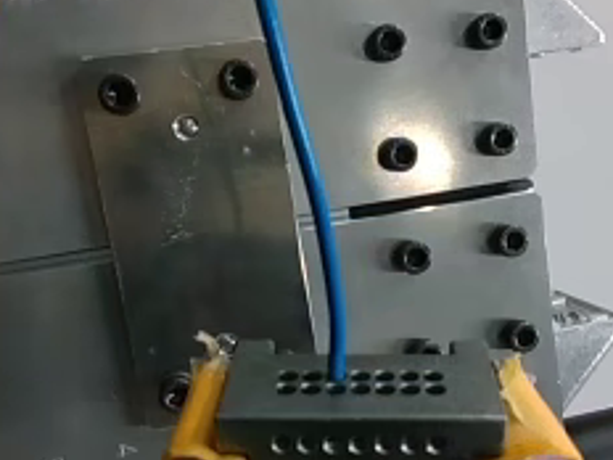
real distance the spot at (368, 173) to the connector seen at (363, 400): 4.7 in
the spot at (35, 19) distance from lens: 8.1 in
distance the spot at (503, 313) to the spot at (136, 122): 4.7 in
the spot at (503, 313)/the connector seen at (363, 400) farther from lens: the spot at (503, 313)
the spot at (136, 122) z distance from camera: 8.2 in
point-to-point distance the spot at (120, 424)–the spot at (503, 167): 5.2 in
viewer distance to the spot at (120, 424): 8.7 in
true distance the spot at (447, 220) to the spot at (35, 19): 4.8 in
